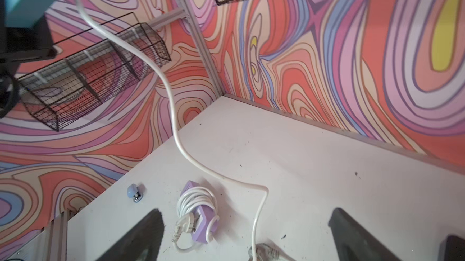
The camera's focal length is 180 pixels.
<question>How far do I need to slide sideways to line up with the purple power strip @ (203, 211)?</question>
<answer>Left by 9.0 cm</answer>
<question>Along the approach vector, what's the offset from the TCP to the purple power strip @ (203, 211)?</question>
<answer>Approximately 19.1 cm</answer>
